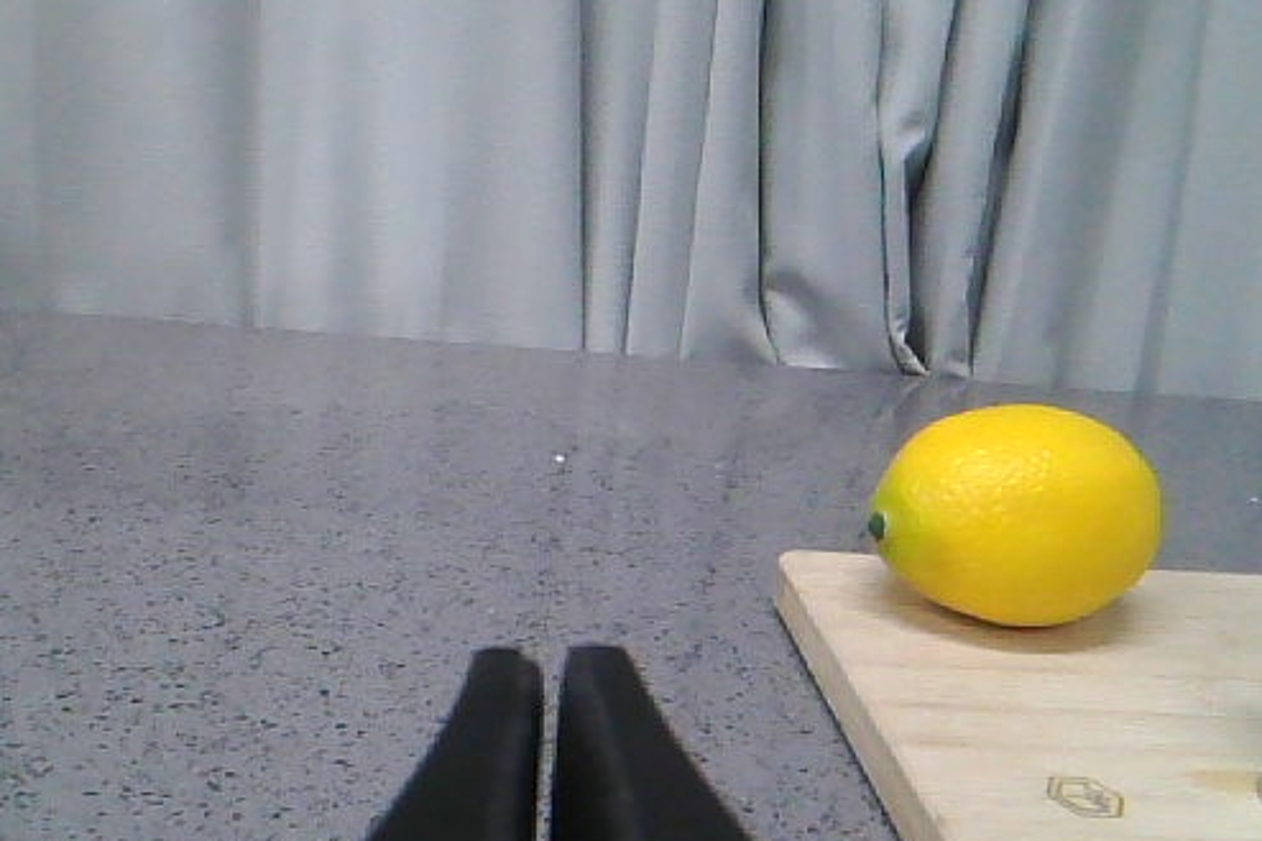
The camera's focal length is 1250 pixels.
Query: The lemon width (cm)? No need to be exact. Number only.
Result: 8
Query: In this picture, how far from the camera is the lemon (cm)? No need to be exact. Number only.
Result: 35
